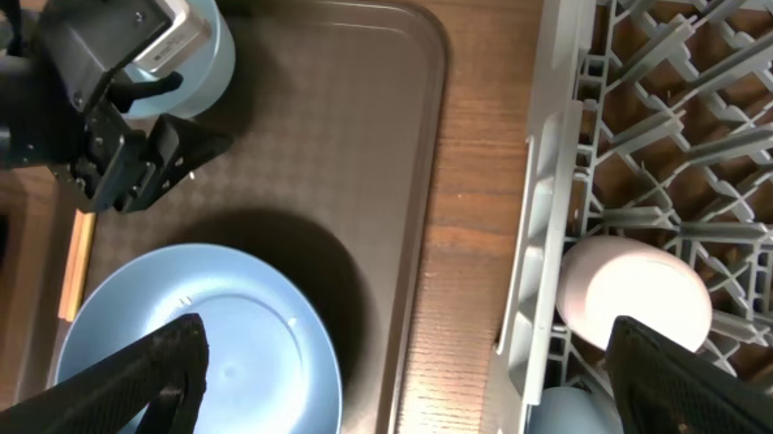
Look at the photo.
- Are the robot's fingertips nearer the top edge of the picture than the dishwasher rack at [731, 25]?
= nope
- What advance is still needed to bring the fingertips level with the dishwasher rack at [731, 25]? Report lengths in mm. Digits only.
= 259
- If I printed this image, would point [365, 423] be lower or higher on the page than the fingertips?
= lower
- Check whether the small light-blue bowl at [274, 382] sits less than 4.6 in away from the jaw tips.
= nope
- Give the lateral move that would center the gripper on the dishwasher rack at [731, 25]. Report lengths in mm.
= 230 to the right
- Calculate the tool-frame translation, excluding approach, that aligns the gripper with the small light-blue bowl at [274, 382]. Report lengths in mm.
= 107 to the left and 191 down
